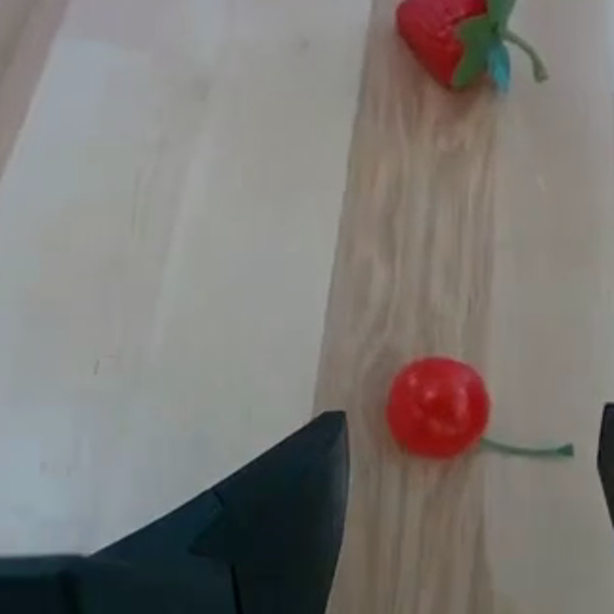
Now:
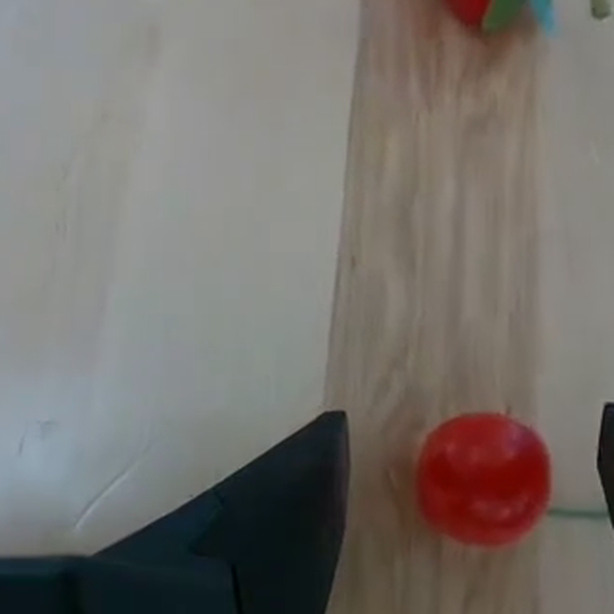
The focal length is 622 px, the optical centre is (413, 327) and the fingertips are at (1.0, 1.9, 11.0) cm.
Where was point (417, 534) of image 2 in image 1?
[389, 456]
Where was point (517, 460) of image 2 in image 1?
[464, 394]
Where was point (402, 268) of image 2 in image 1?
[385, 261]
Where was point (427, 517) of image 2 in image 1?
[395, 436]
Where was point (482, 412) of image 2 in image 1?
[439, 358]
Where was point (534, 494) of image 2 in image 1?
[476, 421]
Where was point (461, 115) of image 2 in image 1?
[436, 151]
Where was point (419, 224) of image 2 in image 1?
[400, 229]
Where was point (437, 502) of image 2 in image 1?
[402, 421]
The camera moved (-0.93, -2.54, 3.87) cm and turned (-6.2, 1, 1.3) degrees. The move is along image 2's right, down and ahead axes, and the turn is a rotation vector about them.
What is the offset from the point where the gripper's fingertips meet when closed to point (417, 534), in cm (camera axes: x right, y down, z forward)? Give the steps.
In image 1: (389, 456)
Lens distortion: small
Corrected for the turn = (389, 456) rotated by (6.2, -1, -1.3) degrees = (381, 388)
Disparity in y = 388 - 534 = -146 px
Pixels from centre = 388 - 327 = 61 px
Depth = (focal length · move down - pixels from centre · move ahead) / disparity = (622 · (-2.54) - 61 · 3.87) / (-146) = (-1579.88 - 236.07) / (-146) = -1815.95 / (-146) = 12.4 cm
Right of the camera = (x - centre x) · depth / focal length = (417 - 413) · 12.4 / 622 = 0.1 cm
Down from the camera = (y - centre y) · depth / focal length = (534 - 327) · 12.4 / 622 = 4.1 cm
From the fingertips = (right, down, depth) - fingertips = (0.1, 4.1, 12.4) - (1.0, 1.9, 11.0) = (-0.9, 2.2, 1.4) cm
Is that point where the fingertips would close? no
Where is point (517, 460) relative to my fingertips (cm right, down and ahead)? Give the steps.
In image 1: (464, 394)
Lens distortion: small
Corrected for the turn = (464, 394) rotated by (6.2, -1, -1.3) degrees = (454, 325)
Disparity in y = 325 - 460 = -135 px
Pixels from centre = 325 - 327 = -2 px
Depth = (focal length · move down - pixels from centre · move ahead) / disparity = (622 · (-2.54) - (-2) · 3.87) / (-135) = (-1579.88 - (-7.74)) / (-135) = -1572.14 / (-135) = 11.6 cm
Right of the camera = (x - centre x) · depth / focal length = (517 - 413) · 11.6 / 622 = 1.9 cm
Down from the camera = (y - centre y) · depth / focal length = (460 - 327) · 11.6 / 622 = 2.5 cm
From the fingertips = (right, down, depth) - fingertips = (1.9, 2.5, 11.6) - (1.0, 1.9, 11.0) = (0.9, 0.6, 0.6) cm
Is that point where the fingertips would close? yes
